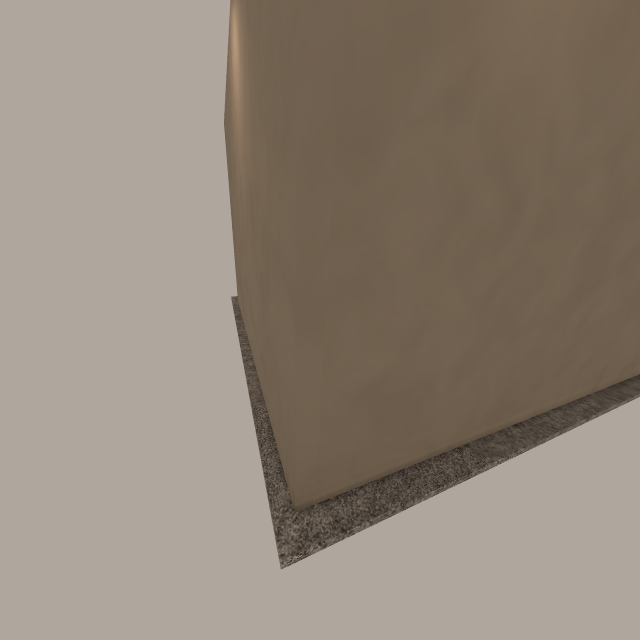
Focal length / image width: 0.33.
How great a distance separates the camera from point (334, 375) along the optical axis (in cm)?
89.4

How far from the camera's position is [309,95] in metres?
0.57

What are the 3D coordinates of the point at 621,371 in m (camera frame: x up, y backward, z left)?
(-0.471, -2.160, -2.759)

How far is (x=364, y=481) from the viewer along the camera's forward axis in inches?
47.61

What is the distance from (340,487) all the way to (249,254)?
5.361 feet

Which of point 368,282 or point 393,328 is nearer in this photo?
point 368,282

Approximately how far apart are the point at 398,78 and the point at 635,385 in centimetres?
340.2

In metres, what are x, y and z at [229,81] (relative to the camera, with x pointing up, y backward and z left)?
(2.092, -2.071, 0.794)

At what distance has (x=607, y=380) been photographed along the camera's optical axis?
6.885 feet

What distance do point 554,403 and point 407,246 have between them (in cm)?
201.2

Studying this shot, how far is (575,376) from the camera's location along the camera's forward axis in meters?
1.79

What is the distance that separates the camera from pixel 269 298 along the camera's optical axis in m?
1.19

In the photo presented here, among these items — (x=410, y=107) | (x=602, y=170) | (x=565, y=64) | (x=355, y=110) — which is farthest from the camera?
(x=602, y=170)

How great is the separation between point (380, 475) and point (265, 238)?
1.35 m

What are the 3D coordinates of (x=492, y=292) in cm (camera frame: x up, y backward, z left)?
(12.6, -107.8, -78.8)

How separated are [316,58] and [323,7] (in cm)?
8.9

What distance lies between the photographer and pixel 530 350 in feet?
4.57

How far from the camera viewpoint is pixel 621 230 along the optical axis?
1317 mm

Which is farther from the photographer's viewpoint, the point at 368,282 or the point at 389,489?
the point at 389,489

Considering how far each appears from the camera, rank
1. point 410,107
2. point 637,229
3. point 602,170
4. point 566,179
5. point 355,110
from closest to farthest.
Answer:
point 355,110 < point 410,107 < point 566,179 < point 602,170 < point 637,229

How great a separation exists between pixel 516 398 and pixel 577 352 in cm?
60.5

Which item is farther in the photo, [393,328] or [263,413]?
[263,413]

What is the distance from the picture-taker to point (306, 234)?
676 mm
